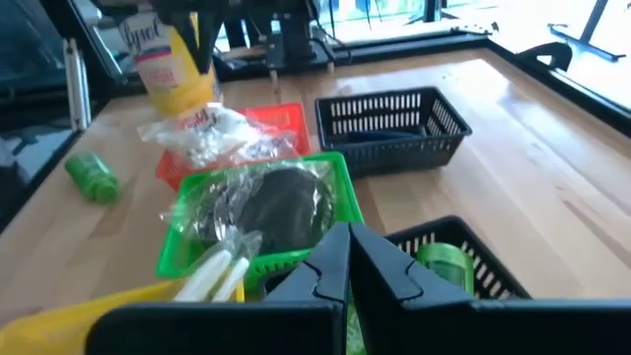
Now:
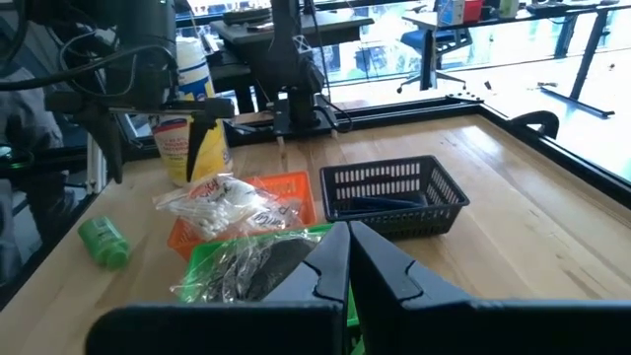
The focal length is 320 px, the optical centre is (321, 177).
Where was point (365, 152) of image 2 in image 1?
[363, 85]
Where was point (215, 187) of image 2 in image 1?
[204, 118]
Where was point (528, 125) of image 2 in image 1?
[539, 57]
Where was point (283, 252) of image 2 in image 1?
[276, 182]
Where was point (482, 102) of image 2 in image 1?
[490, 34]
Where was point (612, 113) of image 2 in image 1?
[623, 56]
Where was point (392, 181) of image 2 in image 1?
[391, 114]
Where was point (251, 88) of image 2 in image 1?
[242, 21]
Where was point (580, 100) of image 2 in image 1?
[591, 42]
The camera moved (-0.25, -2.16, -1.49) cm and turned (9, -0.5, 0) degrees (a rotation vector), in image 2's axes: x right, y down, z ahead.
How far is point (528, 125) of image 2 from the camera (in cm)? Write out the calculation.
Match in image 1: (539, 57)
Lens distortion: small
Without the rotation = (539, 57) rotated by (-9, 0.5, 0) degrees = (533, 111)
Parallax in y = 111 - 125 = -14 px
Pixels from centre = 111 - 177 = -66 px
Depth = (focal length * move down - pixels from centre * move ahead) / parallax = (320 * (-2.16) - (-66) * (-1.49)) / (-14) = (-691.2 - 98.34) / (-14) = -789.54 / (-14) = 56.4 cm
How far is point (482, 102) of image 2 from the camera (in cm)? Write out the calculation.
Match in image 1: (490, 34)
Lens distortion: small
Without the rotation = (490, 34) rotated by (-9, 0.5, 0) degrees = (484, 90)
Parallax in y = 90 - 102 = -12 px
Pixels from centre = 90 - 177 = -87 px
Depth = (focal length * move down - pixels from centre * move ahead) / parallax = (320 * (-2.16) - (-87) * (-1.49)) / (-12) = (-691.2 - 129.63) / (-12) = -820.83 / (-12) = 68.4 cm
